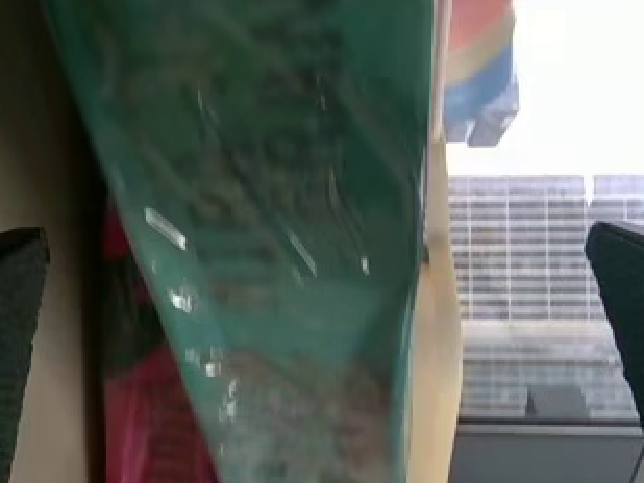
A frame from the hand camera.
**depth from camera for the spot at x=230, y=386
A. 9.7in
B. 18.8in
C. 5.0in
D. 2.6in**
C. 5.0in

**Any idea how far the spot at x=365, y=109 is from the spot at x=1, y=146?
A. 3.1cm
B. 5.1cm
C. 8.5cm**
B. 5.1cm

